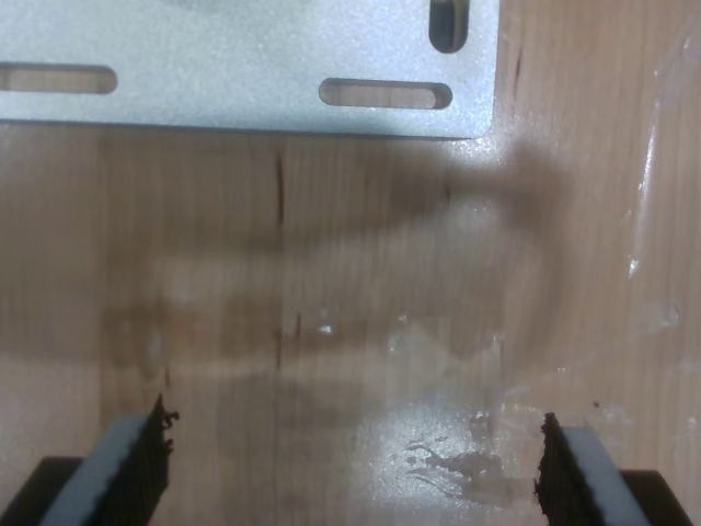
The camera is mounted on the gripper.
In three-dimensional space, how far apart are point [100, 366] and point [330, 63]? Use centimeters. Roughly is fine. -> 9
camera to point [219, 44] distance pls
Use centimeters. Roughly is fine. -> 15
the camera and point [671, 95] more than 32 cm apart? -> No
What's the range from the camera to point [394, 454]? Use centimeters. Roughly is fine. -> 17
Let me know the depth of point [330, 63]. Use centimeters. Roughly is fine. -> 15
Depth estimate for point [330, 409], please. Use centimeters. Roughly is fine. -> 17
